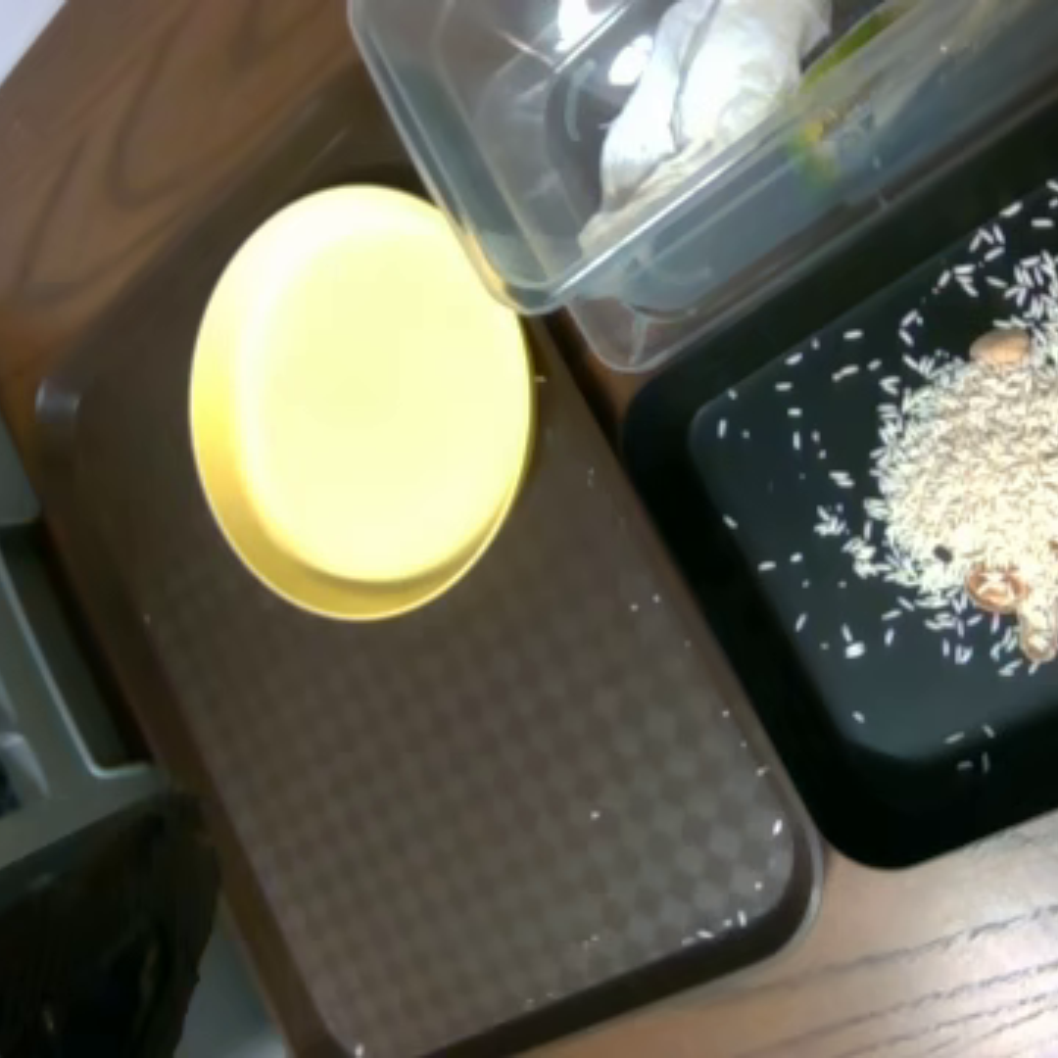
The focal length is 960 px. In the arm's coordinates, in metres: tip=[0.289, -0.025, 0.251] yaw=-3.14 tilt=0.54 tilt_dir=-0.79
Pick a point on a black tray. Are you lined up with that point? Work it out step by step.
Black tray: pixel (894, 794)
Spot straight below the gripper: (966, 592)
Offset right in the picture ≈ -0.024 m
Offset up in the picture ≈ -0.077 m
Picture right, in the arm's axes = (cos(yaw), sin(yaw)) = (cos(-3.14), sin(-3.14)) = (-1.000, -0.002)
Picture up, in the arm's axes = (-sin(yaw), cos(yaw)) = (0.002, -1.000)
Move = offset right * picture right + offset up * picture up = -0.024 * (-1.000, -0.002) + (-0.077) * (0.002, -1.000) = (0.024, 0.077) m
New position = tip + move = (0.289, -0.025) + (0.024, 0.077) = (0.313, 0.052) m
Length of the move = sqrt(0.024^2 + 0.077^2) = 0.081 m
Lined up (within 0.02 m)? 0.081 >= 0.02, so no
